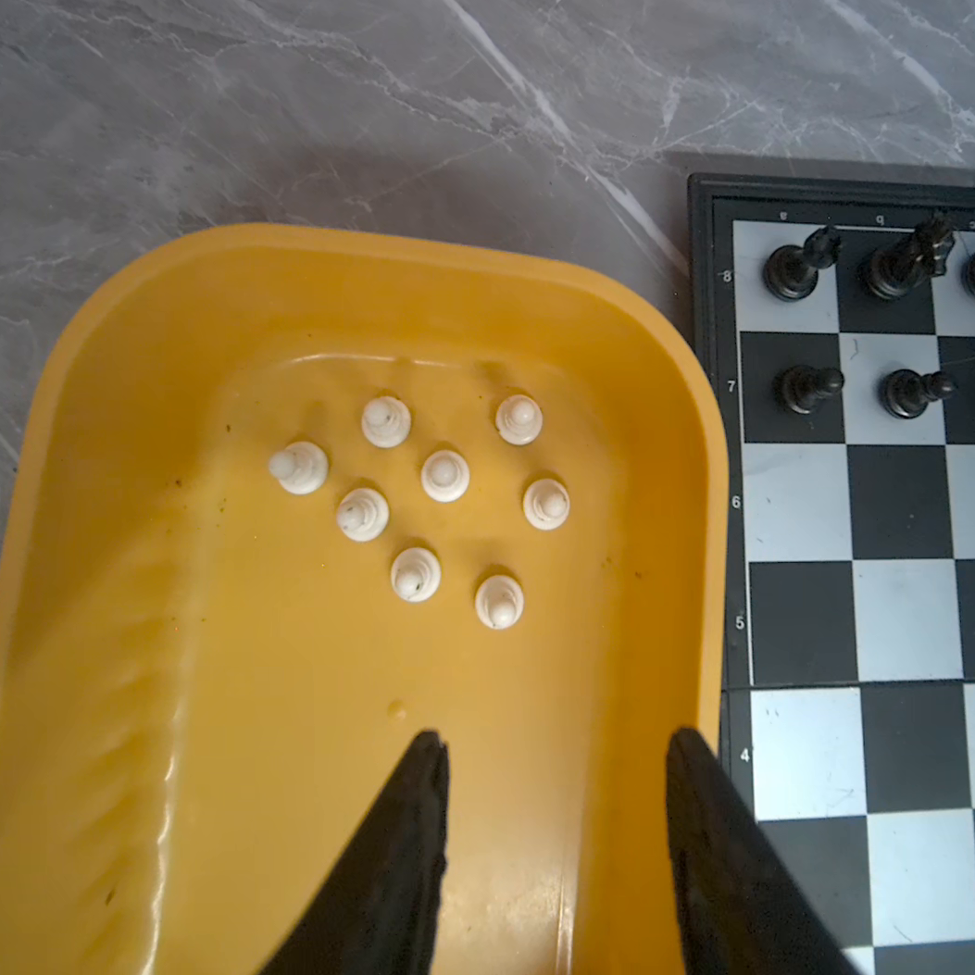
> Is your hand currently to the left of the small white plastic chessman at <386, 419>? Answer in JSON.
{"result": false}
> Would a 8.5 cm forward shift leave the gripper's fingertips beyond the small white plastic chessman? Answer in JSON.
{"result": false}
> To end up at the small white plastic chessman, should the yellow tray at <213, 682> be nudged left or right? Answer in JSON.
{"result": "right"}
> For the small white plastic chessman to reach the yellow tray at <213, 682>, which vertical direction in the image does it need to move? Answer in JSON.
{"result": "down"}
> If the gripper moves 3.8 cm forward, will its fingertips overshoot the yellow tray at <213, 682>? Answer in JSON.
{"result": false}
